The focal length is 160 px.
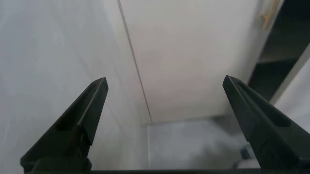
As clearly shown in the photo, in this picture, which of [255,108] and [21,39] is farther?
[21,39]

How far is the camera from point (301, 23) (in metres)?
0.412

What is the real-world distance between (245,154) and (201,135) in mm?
269

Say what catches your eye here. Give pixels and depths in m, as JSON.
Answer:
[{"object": "floor", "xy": [194, 140], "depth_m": 0.786}]

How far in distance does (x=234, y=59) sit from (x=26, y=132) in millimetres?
527

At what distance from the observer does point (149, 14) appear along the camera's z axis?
0.375 metres

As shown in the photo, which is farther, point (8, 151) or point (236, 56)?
point (236, 56)

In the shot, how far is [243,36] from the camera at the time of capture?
434 millimetres

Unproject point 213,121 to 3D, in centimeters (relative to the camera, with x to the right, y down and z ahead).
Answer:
(31.3, 17.4, 83.6)

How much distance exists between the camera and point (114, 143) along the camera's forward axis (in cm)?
33.3

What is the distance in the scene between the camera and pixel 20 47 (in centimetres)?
13.9

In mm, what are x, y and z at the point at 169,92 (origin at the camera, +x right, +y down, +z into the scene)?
(55, 13, 591)

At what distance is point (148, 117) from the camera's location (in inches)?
28.28

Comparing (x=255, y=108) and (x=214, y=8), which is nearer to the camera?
(x=255, y=108)

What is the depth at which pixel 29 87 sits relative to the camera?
145 mm

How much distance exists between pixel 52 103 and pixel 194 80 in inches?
18.00

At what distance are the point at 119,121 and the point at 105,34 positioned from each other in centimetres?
20.1

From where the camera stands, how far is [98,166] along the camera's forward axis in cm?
25.9
